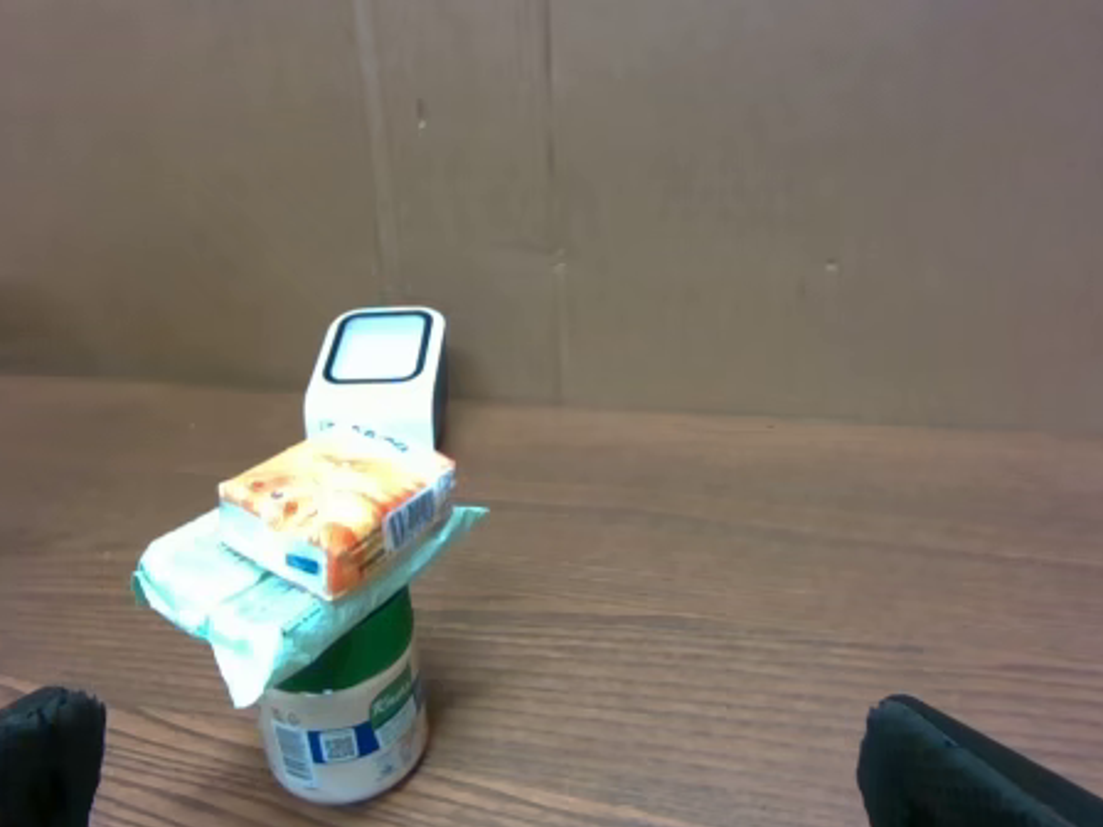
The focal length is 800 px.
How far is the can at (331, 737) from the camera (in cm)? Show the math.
True size ≈ 6.9 cm
Edges: (277, 779), (418, 672)
Size in pixels = √((418 - 277)² + (779 - 672)²) = 177 px
Depth = focal length × true size / size in pixels = 800 × 6.9 / 177 = 31.2 cm
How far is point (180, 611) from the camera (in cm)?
25.8
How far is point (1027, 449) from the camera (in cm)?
53.0
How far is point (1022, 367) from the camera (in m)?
0.532
